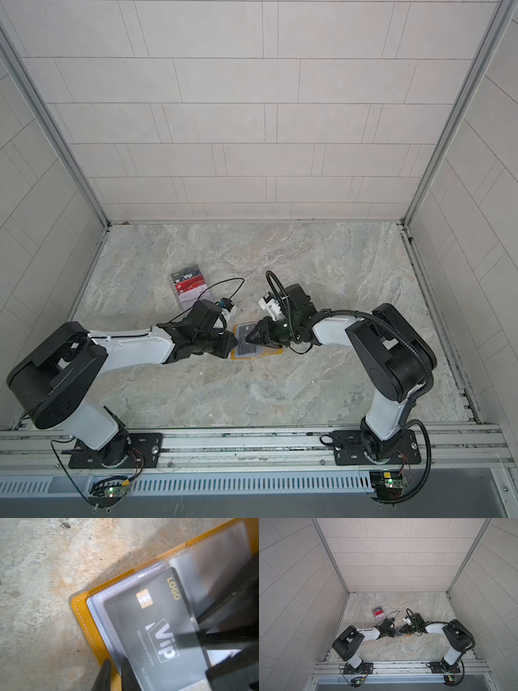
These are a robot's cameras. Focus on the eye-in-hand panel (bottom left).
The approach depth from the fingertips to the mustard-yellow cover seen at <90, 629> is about 0.4 inches.
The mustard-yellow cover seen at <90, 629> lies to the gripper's left.
